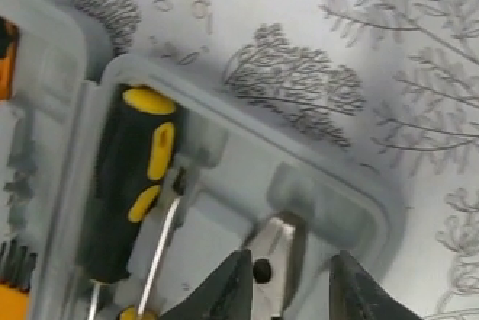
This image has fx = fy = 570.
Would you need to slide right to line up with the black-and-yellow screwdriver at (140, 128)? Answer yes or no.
no
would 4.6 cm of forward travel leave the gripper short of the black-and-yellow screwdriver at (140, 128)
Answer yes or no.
yes
